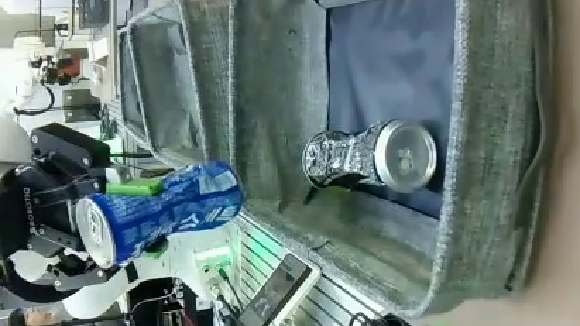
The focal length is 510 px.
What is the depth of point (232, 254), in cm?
112.8
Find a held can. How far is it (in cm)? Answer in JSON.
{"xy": [162, 210], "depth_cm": 37.0}
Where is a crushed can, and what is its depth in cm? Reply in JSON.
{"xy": [376, 155], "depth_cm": 33.4}
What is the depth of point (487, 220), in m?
0.246
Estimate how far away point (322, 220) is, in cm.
44.6
